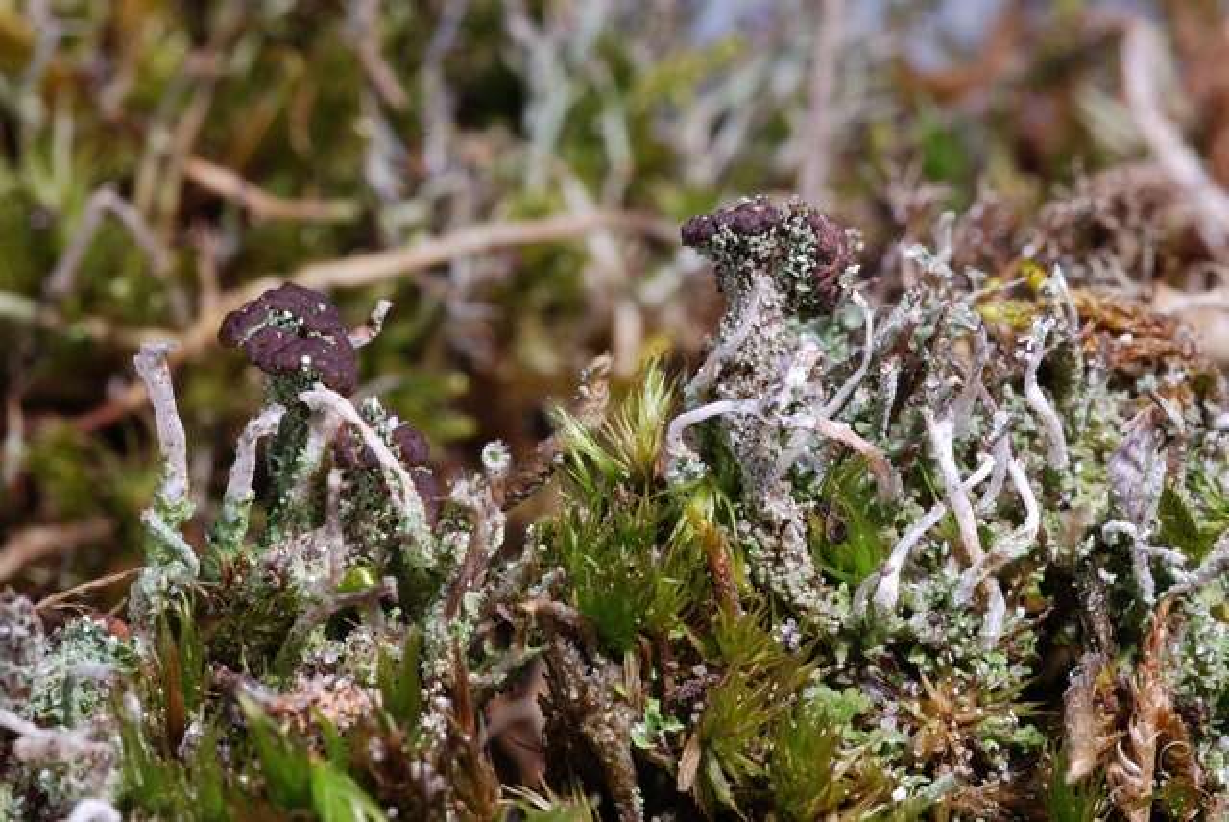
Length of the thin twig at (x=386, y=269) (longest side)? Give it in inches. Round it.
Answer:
1 in.
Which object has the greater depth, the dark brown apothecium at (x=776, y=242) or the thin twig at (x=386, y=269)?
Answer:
The thin twig.
